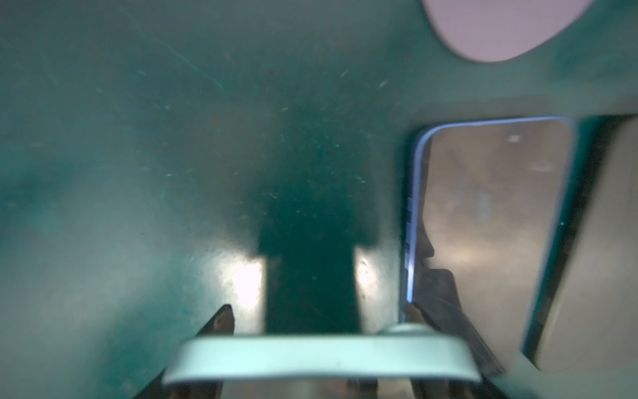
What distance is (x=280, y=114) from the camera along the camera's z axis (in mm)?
94

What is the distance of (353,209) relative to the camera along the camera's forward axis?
0.353ft

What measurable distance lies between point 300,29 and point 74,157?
10.6 centimetres

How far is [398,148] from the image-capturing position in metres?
0.101

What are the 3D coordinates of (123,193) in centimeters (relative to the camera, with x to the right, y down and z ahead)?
(-8.6, -0.1, 9.9)

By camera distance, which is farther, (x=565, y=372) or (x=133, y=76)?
(x=565, y=372)

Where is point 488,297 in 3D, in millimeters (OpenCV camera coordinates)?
(97, 54, 126)

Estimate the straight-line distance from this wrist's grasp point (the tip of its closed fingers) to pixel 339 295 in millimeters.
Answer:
29

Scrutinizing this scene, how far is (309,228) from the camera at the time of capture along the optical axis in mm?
109

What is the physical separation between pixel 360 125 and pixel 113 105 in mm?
101

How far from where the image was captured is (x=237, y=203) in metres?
0.103

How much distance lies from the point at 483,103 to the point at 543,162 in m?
0.043

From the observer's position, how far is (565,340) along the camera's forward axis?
135 millimetres

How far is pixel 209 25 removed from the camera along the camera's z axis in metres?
0.084

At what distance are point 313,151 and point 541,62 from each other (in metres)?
0.103

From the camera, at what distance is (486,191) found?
109 mm

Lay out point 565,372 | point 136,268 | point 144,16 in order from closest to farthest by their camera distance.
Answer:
point 144,16, point 136,268, point 565,372

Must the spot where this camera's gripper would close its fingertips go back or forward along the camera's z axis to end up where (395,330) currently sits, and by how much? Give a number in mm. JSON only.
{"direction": "back", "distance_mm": 17}

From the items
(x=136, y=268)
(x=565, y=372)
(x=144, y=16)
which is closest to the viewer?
(x=144, y=16)

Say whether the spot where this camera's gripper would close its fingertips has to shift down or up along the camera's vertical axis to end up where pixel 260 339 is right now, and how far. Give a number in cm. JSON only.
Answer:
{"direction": "up", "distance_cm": 1.9}

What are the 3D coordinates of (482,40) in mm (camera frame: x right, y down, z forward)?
(68, -59, 91)

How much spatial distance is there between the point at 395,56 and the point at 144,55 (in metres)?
0.098

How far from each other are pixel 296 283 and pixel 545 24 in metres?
0.152

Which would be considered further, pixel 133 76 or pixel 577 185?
pixel 577 185

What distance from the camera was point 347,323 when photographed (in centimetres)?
12.5

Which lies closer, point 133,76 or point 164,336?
point 133,76

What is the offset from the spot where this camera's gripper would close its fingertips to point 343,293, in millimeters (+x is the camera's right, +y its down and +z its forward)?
(15, -2, 26)
